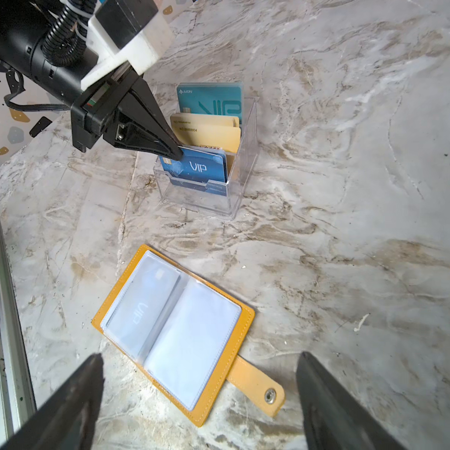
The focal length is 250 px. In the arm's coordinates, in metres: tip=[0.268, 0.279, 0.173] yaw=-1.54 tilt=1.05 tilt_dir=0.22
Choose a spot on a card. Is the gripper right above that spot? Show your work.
Card: pixel (216, 99)
Going straight down, the gripper lands at: (252, 378)
Gap right in the picture ≈ 0.000 m
Gap up in the picture ≈ 0.261 m
Picture right, in the arm's axes = (cos(yaw), sin(yaw)) = (cos(-1.54), sin(-1.54)) = (0.031, -1.000)
Picture up, in the arm's axes = (-sin(yaw), cos(yaw)) = (1.000, 0.031)
Move = gap right × picture right + gap up × picture up = 0.000 × (0.031, -1.000) + 0.261 × (1.000, 0.031) = (0.261, 0.008) m
New position = tip + move = (0.268, 0.279) + (0.261, 0.008) = (0.529, 0.287) m
Distance to move = √(0.261² + 0.008²) = 0.261 m
Lined up (within 0.02 m)? 0.261 ≥ 0.02, so no
